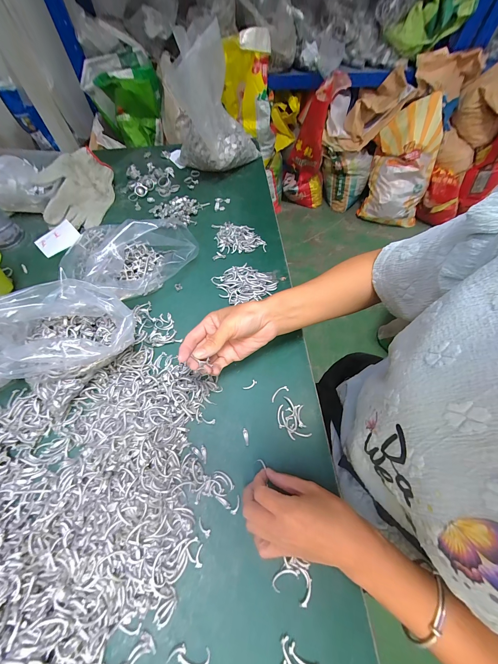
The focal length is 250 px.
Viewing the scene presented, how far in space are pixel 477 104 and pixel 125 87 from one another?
1.665 m

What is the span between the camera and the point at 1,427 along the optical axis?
327 millimetres

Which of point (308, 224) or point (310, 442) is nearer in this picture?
point (310, 442)

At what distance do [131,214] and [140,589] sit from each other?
598mm

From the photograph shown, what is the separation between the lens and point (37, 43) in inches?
44.30

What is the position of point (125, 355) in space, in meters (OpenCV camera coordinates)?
(-0.186, 0.036, 0.376)

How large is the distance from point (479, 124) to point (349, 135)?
61.9cm

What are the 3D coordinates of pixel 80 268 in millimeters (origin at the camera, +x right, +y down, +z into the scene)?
(-297, -112, 441)

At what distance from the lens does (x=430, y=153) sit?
136.2 cm

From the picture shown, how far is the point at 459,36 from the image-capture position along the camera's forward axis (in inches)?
50.20

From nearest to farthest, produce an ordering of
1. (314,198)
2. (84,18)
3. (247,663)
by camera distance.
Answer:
(247,663) < (84,18) < (314,198)

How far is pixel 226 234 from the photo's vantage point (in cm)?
49.2

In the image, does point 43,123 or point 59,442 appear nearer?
point 59,442

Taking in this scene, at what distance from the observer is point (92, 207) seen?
535 mm

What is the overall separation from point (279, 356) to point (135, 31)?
167.8 cm

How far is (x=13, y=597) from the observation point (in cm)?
24.9

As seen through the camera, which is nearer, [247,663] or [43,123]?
[247,663]

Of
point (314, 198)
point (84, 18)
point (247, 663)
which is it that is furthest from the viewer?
point (314, 198)

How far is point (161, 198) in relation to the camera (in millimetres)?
552

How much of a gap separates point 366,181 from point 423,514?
1.875 meters

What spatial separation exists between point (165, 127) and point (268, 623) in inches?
65.80

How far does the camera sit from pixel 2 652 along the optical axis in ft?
0.740

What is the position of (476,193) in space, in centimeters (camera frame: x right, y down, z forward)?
(133.4, -80.9, 146.8)
